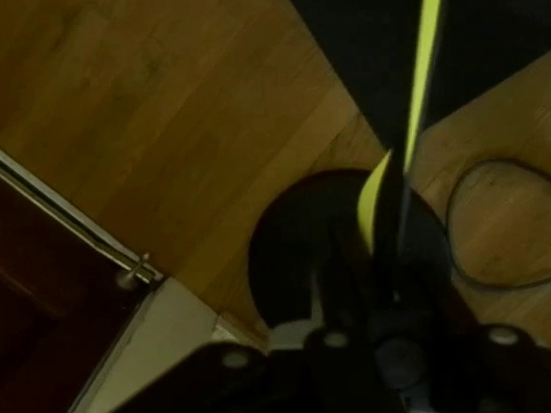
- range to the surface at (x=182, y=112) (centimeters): 118.3
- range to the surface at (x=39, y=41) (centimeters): 116.8
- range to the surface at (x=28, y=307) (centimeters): 99.1
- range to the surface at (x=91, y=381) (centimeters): 93.4
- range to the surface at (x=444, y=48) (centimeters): 113.2
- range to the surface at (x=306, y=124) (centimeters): 117.3
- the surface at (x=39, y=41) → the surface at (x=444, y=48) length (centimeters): 65.9
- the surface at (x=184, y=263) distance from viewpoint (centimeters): 125.9
